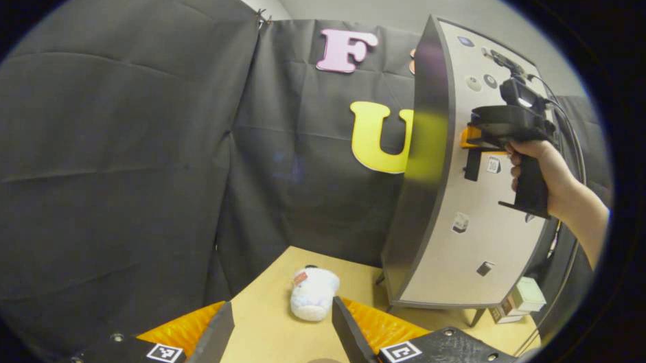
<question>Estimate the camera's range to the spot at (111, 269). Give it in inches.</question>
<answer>17.3 inches</answer>
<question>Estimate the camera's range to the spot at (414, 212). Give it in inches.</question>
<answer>21.7 inches</answer>
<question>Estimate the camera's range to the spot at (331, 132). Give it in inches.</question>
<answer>36.8 inches</answer>
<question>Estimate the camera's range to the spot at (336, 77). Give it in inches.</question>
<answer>36.9 inches</answer>
